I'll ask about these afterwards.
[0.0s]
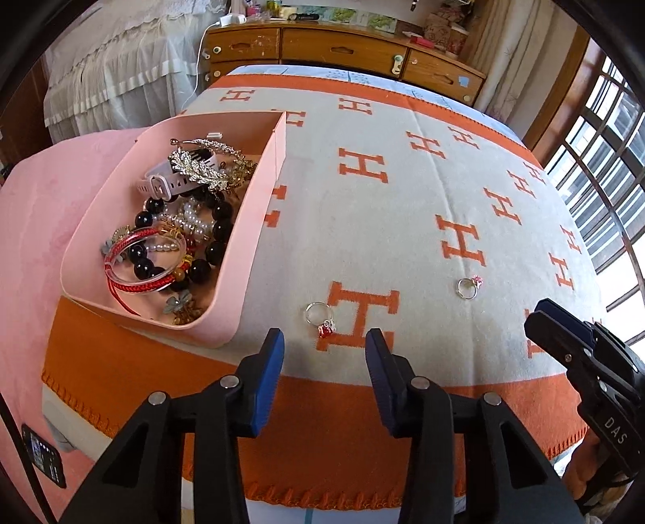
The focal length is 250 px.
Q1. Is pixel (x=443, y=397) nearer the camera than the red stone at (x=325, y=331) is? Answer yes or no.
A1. Yes.

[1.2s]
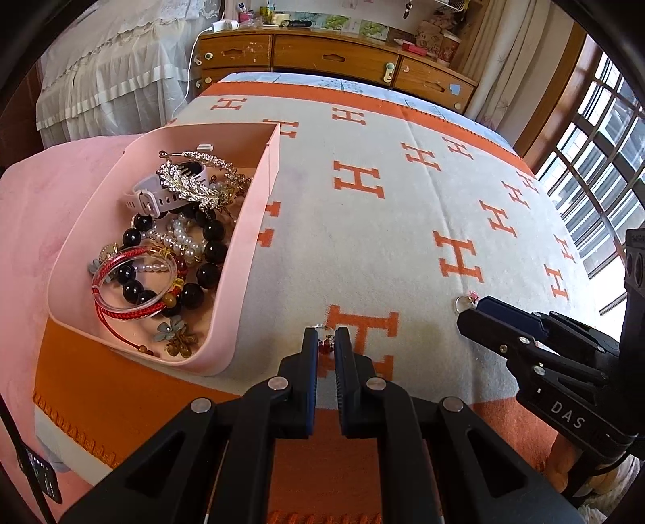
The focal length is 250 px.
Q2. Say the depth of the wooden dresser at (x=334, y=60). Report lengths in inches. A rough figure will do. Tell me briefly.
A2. Roughly 28in from the viewpoint.

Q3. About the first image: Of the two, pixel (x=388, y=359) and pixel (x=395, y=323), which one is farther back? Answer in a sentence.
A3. The farther one is pixel (x=395, y=323).

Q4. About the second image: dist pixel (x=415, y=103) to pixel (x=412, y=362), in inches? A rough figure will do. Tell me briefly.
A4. approx 19in

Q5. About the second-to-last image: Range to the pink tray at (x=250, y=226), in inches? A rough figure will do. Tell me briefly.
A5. Roughly 6in.

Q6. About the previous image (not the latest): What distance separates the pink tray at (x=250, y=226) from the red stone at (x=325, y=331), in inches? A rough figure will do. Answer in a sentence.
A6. It comes to 3in.

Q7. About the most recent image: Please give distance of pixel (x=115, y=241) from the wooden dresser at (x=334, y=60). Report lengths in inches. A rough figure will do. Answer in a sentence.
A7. I'd say 39in.

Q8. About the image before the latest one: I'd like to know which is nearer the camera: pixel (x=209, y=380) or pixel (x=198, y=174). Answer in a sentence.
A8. Pixel (x=209, y=380) is closest.

